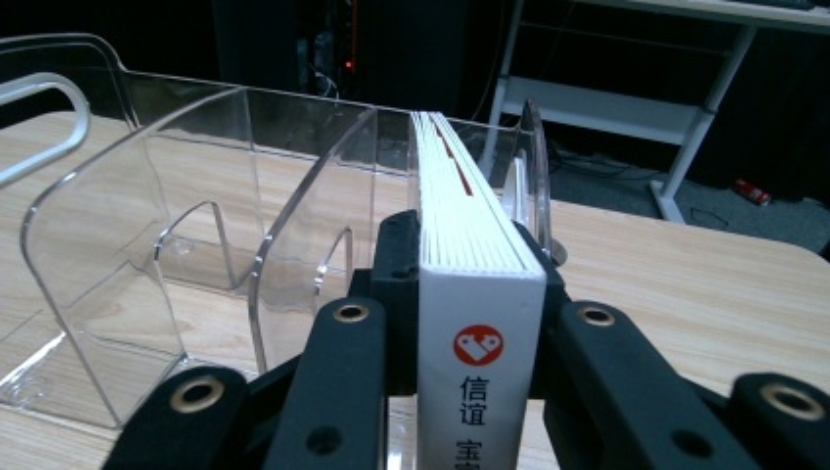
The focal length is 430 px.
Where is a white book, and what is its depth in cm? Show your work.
Location: (478, 284)
Endpoints: (420, 291), (546, 290)
Size in the image = √((546 − 420)² + (291 − 290)²) = 126 px
Actual size ≈ 2.0 cm
Depth = focal length × actual size / size in the image = 430 × 2.0 / 126 = 6.8 cm
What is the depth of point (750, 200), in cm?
181.7
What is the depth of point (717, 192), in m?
1.864
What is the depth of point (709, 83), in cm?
149.4
